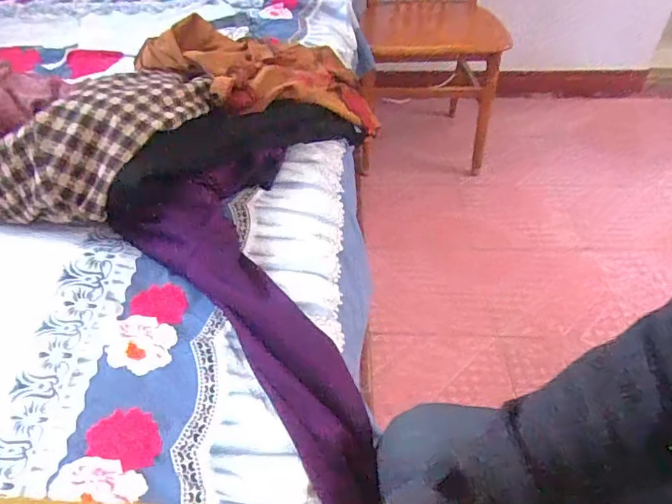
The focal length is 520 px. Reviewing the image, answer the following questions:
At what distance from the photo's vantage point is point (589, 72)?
2109 mm

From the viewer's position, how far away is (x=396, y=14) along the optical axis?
1685 mm

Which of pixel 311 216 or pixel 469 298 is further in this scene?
pixel 469 298

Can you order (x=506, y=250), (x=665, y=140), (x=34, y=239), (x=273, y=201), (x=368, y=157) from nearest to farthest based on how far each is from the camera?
(x=34, y=239) < (x=273, y=201) < (x=506, y=250) < (x=368, y=157) < (x=665, y=140)

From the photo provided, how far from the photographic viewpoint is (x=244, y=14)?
127.8 centimetres

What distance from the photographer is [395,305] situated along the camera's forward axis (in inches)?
51.61

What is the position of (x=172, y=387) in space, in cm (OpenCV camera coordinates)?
(-18.4, 15.2, 57.2)

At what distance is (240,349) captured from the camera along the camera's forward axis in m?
0.610

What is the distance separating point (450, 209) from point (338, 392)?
1.093 m

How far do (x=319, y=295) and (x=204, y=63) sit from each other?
45.8cm

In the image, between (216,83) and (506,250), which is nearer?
(216,83)

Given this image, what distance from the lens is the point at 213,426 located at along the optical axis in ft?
1.780

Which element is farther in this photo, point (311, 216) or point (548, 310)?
point (548, 310)

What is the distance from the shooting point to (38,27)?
49.88 inches

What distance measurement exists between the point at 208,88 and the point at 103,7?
0.752 meters

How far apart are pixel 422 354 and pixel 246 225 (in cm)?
61.0

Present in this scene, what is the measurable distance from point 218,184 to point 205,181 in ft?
0.072

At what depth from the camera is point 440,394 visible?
1.164 metres

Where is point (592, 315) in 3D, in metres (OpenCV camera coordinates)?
(0.620, 0.155, 1.312)

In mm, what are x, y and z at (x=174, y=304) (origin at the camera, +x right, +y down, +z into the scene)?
(-210, 67, 659)

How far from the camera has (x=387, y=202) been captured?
1.600 metres

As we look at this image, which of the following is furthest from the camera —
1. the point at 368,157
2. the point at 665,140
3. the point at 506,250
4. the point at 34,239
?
the point at 665,140

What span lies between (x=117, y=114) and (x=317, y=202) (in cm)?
33.2
